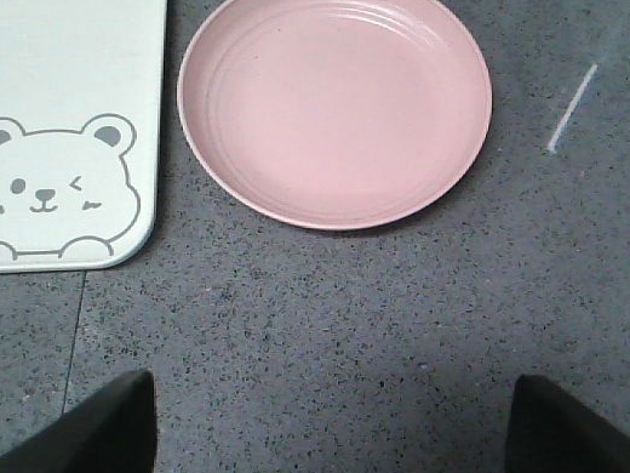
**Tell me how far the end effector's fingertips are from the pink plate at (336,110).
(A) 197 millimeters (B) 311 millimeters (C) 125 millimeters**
B

